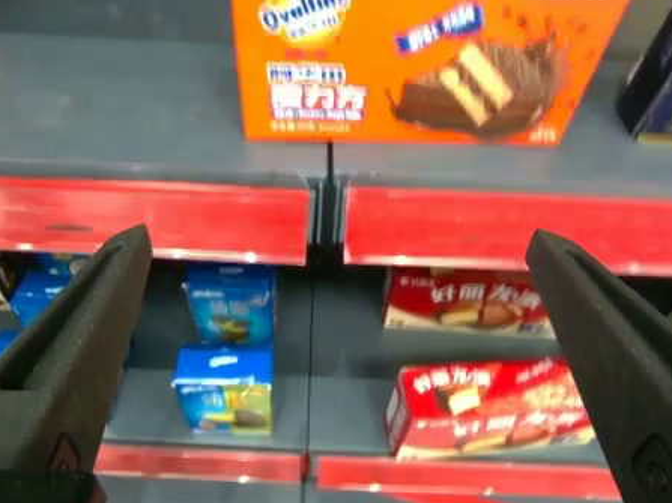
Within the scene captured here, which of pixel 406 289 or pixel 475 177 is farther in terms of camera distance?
pixel 406 289

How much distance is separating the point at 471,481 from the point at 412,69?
0.47m

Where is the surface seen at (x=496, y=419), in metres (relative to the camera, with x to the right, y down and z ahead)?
(0.154, 0.162, 0.479)

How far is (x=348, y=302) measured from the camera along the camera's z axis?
2.145ft

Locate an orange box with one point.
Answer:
(430, 63)

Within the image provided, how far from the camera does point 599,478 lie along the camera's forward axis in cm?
54.6

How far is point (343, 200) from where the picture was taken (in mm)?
252

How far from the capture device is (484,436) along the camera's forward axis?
0.50 metres

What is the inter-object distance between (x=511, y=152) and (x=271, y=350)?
301mm

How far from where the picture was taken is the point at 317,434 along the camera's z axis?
1.755 feet

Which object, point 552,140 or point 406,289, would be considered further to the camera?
point 406,289

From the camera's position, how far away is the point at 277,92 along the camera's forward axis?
0.25m

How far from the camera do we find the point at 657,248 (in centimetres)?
26.5

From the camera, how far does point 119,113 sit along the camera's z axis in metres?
0.28

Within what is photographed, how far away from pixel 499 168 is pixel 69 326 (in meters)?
0.23

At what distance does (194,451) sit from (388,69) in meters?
0.45

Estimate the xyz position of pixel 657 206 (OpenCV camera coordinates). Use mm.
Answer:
(160, -22, 253)
